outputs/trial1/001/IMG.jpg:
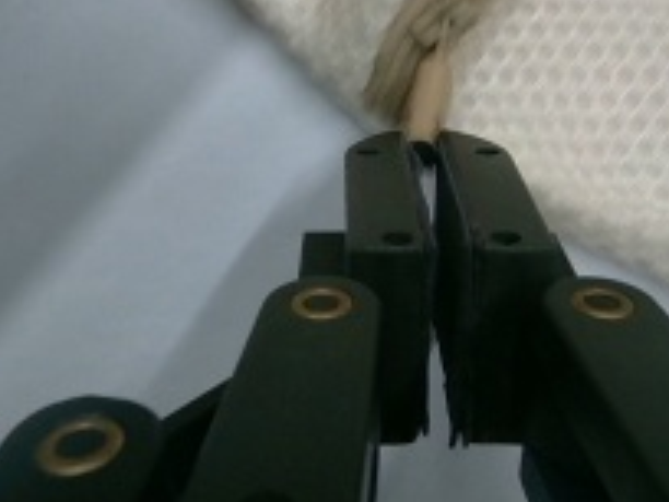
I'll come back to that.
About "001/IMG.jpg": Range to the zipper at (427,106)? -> 10.6 centimeters
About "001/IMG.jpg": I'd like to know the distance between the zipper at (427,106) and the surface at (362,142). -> 1.2 centimeters
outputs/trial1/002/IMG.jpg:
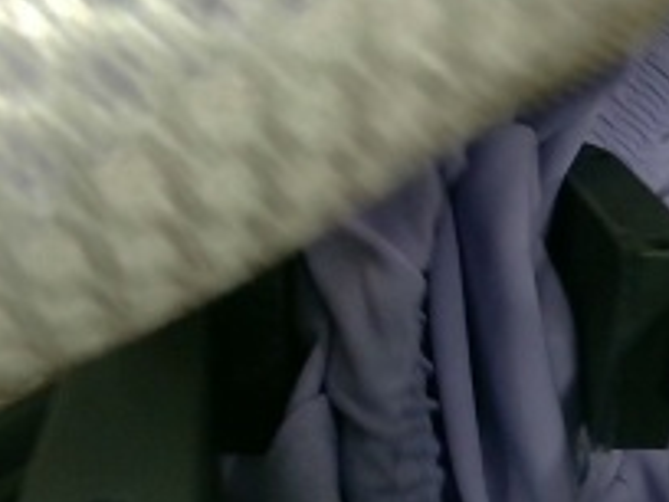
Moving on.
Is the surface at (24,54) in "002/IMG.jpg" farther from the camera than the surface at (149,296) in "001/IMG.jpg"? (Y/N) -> N
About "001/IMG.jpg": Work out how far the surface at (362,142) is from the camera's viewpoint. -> 10.5 centimeters
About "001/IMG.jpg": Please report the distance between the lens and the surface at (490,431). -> 8.3 centimeters
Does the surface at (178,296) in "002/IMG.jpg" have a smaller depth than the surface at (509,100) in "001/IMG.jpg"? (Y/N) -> Y
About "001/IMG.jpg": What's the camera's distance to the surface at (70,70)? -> 11.4 centimeters
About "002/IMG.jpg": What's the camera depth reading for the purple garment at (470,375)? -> 8.9 centimeters
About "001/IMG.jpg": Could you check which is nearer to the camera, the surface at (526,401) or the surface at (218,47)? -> The surface at (526,401)
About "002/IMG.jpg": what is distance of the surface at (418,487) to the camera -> 8.9 centimeters
